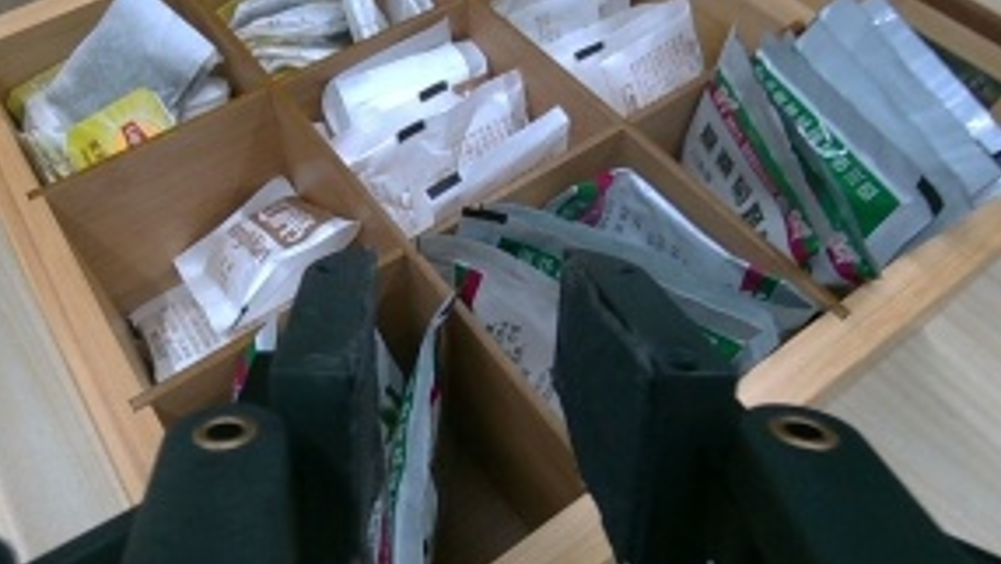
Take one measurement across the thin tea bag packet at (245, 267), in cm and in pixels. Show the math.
Physical span ≈ 4.2 cm
Edge pixels: (200, 305), (317, 210)
Apparent span = sqrt((317 - 200)^2 + (305 - 210)^2) = 151 px
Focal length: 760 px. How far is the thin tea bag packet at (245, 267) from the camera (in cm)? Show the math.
Distance from the camera = focal length * physical span / apparent span = 760 * 4.2 / 151 = 21.1 cm
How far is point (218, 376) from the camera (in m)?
0.169
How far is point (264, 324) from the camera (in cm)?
16.9
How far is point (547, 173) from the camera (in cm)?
19.3
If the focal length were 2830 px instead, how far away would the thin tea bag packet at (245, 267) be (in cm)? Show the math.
Distance from the camera = focal length * physical span / apparent span = 2830 * 4.2 / 151 = 78.7 cm
